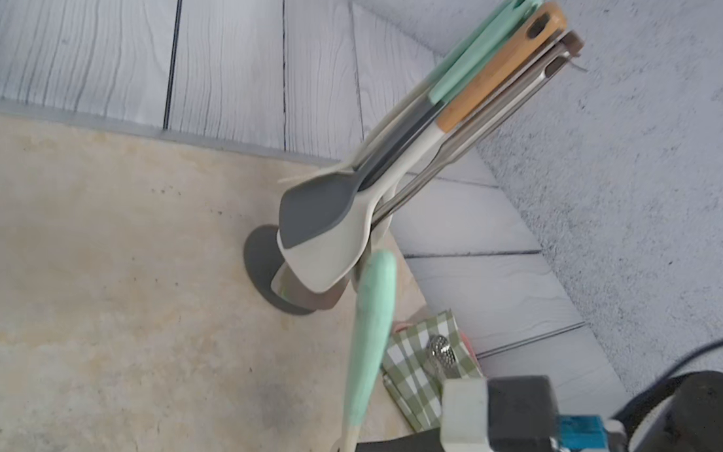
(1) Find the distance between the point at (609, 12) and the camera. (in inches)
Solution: The point at (609, 12) sits about 28.0 inches away.
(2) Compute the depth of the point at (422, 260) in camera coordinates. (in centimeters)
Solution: Approximately 88.1 centimeters.
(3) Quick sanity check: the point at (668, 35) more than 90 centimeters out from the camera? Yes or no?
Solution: No
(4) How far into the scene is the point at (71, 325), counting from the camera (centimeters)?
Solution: Around 37.1 centimeters.
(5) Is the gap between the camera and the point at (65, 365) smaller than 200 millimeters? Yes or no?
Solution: No
